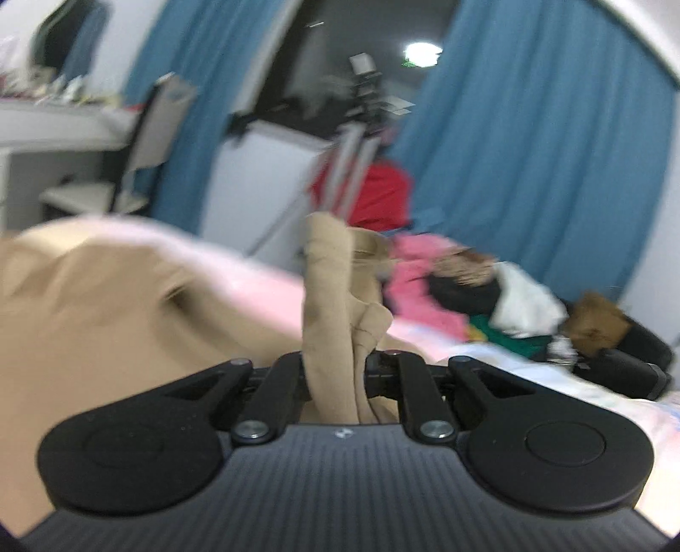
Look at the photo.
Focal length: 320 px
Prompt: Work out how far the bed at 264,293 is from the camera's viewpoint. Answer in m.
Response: 0.32

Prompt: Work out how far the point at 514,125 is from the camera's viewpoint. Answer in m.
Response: 1.21

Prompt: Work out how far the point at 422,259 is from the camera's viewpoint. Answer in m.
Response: 1.15

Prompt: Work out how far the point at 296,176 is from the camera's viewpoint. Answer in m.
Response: 1.45

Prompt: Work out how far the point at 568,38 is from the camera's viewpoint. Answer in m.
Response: 0.99

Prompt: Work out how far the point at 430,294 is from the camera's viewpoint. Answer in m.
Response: 1.04

